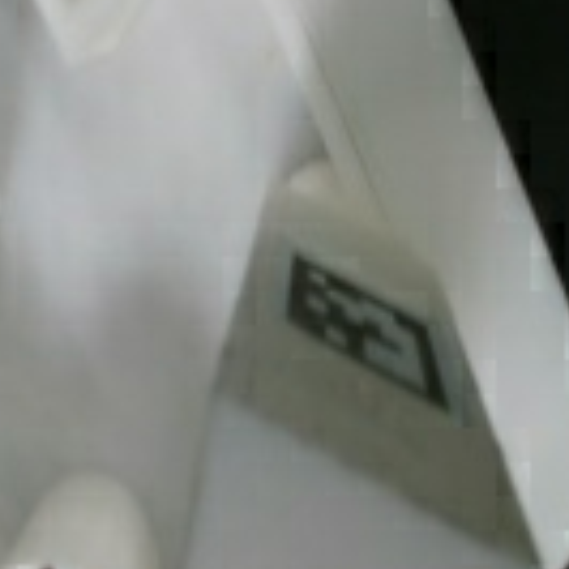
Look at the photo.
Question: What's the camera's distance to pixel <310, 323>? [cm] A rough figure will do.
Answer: about 8 centimeters

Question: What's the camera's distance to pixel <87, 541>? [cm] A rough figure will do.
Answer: about 14 centimeters

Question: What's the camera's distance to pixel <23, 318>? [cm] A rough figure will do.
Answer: about 16 centimeters

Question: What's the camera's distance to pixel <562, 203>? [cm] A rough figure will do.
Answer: about 15 centimeters

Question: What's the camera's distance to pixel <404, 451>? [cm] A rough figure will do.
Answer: about 7 centimeters

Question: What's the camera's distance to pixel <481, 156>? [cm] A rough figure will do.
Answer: about 12 centimeters

